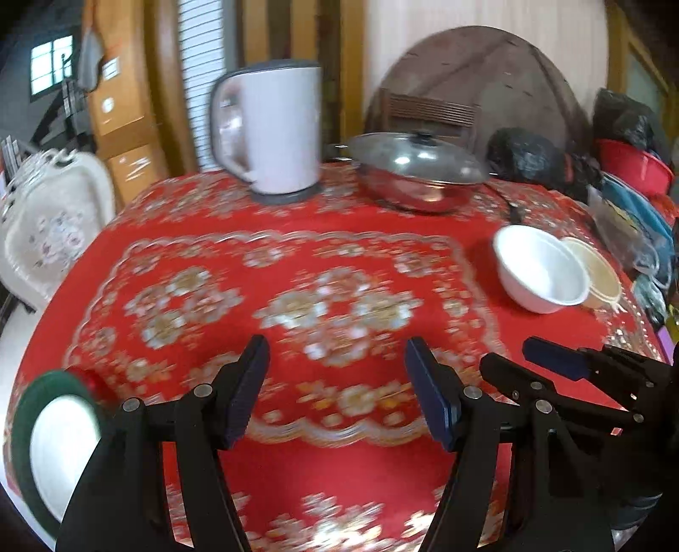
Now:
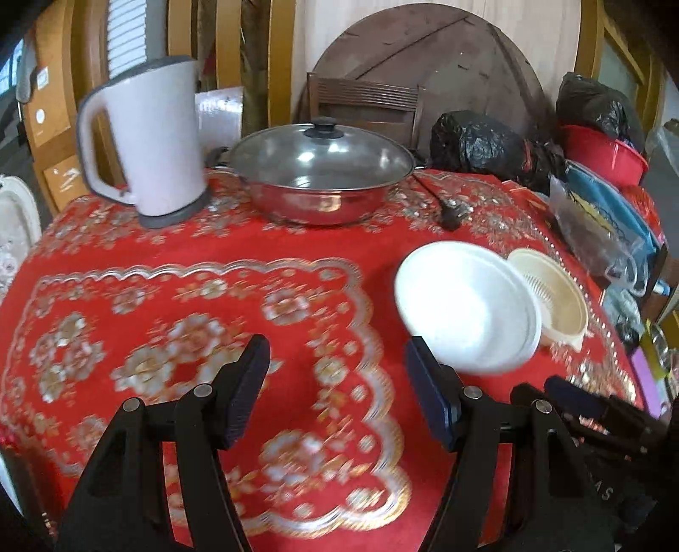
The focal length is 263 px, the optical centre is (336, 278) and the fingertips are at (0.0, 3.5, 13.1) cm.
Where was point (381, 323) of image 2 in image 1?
[482, 280]
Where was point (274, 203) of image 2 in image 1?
[388, 191]
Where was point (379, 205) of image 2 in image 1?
[464, 201]
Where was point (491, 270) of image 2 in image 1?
[552, 249]
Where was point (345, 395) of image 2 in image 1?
[467, 323]
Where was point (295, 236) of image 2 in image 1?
[406, 218]
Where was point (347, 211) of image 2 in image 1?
[444, 202]
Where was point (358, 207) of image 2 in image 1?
[451, 200]
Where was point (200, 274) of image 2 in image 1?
[334, 239]
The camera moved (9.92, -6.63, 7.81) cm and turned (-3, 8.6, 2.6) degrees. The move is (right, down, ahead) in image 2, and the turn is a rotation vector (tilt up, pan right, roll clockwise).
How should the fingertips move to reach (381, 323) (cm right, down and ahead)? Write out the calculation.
In image 1: (482, 280)
Lens distortion: large, but it has little effect on this depth
Without the rotation = (482, 280) rotated by (3, -8.6, -2.6) degrees = (434, 261)
Parallax in y = 261 - 323 = -62 px
Pixels from centre = 261 - 278 = -17 px
Depth = (focal length * move down - pixels from centre * move ahead) / parallax = (263 * (-6.63) - (-17) * 7.81) / (-62) = (-1743.69 - (-132.77)) / (-62) = -1610.92 / (-62) = 26.0 cm
Right of the camera ≈ 4.5 cm
Down from the camera ≈ 4.6 cm
Offset = (right, down, depth) - fingertips = (4.5, 4.6, 26.0) - (0.0, 3.5, 13.1) = (4.5, 1.1, 12.9) cm
Between the fingers? no
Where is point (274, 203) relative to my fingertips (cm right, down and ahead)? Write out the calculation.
In image 1: (388, 191)
Lens distortion: too large to triangulate
Estimated depth ≈ 30.4 cm
Right of the camera ≈ -7.5 cm
Down from the camera ≈ -9.0 cm
Offset = (right, down, depth) - fingertips = (-7.5, -9.0, 30.4) - (0.0, 3.5, 13.1) = (-7.5, -12.5, 17.3) cm
Between the fingers? no
